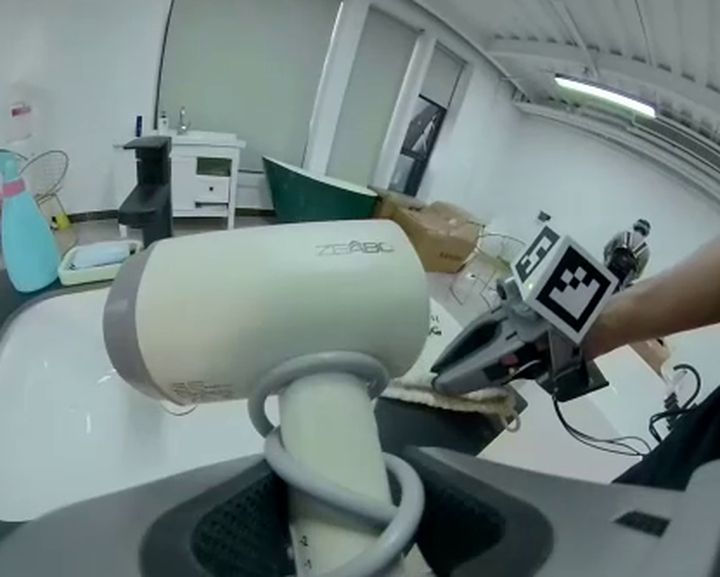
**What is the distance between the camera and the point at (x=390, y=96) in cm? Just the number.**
276

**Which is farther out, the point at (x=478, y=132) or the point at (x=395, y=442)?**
point at (x=478, y=132)

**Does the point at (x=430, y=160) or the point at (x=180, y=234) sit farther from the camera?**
point at (x=430, y=160)

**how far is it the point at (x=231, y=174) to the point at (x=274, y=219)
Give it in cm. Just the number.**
79

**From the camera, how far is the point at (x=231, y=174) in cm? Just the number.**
193

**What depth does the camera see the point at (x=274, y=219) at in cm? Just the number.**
268

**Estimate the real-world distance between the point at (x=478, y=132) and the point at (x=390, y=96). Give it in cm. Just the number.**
151

